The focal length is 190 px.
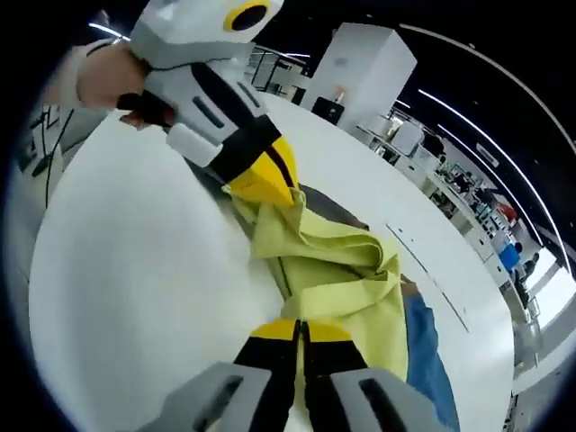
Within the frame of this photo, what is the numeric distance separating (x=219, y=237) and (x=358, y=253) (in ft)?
0.446

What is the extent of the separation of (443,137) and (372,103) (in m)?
4.284

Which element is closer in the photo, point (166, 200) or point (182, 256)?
point (182, 256)

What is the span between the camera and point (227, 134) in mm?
90

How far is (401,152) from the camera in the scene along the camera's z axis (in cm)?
184.0

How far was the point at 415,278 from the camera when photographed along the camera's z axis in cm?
25.7

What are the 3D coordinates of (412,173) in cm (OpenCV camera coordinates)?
(127.1, -63.5, 176.8)

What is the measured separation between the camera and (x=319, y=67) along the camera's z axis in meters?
2.113

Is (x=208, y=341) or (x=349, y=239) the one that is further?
(x=349, y=239)

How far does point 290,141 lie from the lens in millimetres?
459

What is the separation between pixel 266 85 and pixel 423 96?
14.852 ft

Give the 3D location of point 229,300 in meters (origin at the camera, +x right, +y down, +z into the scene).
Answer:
(-0.054, 0.055, 0.136)

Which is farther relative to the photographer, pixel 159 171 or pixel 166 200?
pixel 159 171

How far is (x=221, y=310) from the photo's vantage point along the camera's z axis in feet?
0.418

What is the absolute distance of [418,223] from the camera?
1.415 ft

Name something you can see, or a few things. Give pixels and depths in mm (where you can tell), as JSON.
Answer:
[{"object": "white table", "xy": [126, 270]}, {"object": "garment", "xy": [346, 279]}, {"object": "template", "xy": [423, 346], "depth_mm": 158}]

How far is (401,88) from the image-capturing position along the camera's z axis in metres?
2.093

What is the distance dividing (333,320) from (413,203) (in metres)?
0.553
